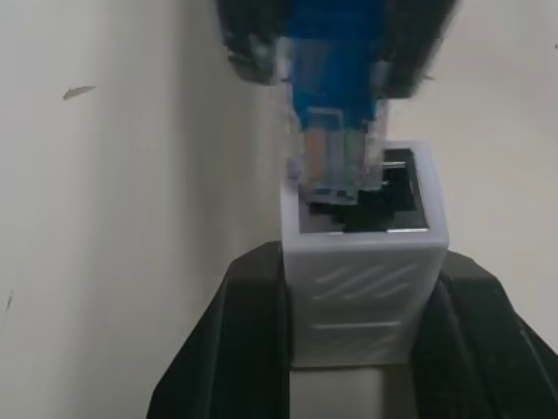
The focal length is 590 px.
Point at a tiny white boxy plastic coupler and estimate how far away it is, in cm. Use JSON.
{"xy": [364, 281], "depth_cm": 7.6}
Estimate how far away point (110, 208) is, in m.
0.113
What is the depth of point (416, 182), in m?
0.075
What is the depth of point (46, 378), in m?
0.097
